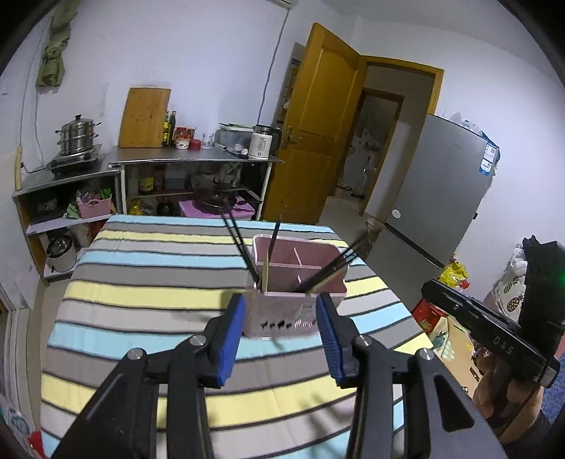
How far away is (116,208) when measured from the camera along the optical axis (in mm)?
959

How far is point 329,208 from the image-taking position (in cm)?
305.6

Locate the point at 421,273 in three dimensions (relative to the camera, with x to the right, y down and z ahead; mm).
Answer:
(846, 181, 1085)

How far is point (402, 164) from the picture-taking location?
2495mm

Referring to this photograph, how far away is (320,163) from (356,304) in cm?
173.6

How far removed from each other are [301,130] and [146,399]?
1.817 meters

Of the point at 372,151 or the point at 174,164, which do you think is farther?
the point at 372,151

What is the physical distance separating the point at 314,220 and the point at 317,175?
1.845 feet

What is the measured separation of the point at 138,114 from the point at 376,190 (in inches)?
119.93

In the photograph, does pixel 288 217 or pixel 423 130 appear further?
pixel 288 217

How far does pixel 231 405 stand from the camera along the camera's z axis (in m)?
0.223

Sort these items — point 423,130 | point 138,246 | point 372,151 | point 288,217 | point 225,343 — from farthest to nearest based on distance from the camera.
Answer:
1. point 372,151
2. point 288,217
3. point 423,130
4. point 138,246
5. point 225,343

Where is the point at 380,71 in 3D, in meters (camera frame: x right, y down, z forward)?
(1.532, -2.583, 2.252)

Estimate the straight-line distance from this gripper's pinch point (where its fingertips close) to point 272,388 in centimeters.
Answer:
21.6

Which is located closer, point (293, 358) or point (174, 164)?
point (293, 358)

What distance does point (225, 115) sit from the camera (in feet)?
4.819

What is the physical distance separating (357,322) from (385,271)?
1033mm

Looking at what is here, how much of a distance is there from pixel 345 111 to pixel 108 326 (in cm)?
219.3

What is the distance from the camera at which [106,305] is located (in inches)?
10.79

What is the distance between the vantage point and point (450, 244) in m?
0.934

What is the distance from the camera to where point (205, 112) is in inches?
53.36

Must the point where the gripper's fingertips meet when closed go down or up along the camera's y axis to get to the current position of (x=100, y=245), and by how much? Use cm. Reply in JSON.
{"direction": "up", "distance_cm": 2.7}

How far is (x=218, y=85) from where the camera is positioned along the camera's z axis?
1276 millimetres

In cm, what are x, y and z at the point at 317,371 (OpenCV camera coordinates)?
(6.1, 20.4, 29.9)

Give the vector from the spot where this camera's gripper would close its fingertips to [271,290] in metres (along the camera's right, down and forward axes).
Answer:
(-0.013, 0.038, 0.196)

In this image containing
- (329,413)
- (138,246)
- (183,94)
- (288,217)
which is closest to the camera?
(329,413)

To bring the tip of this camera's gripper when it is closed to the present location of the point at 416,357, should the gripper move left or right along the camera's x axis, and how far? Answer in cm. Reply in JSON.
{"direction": "right", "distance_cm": 5.4}
